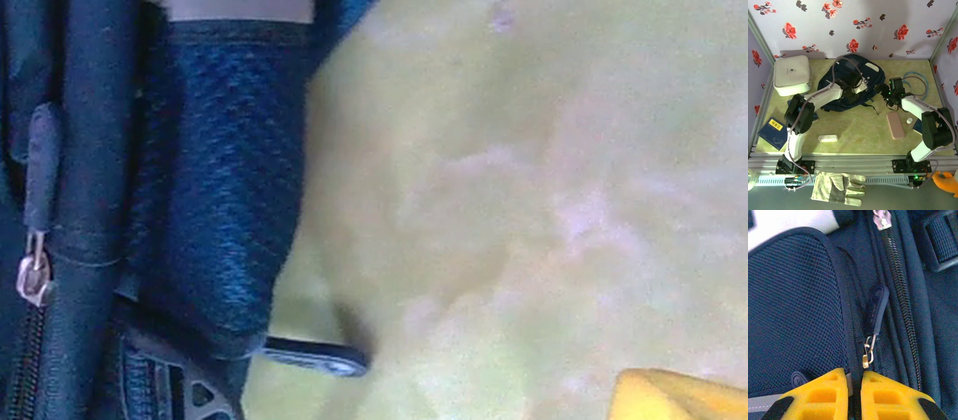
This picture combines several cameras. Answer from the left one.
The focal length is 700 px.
Hey, is the strap buckle near x=182, y=407 within 34 millimetres of your fingertips right now? (Y/N) N
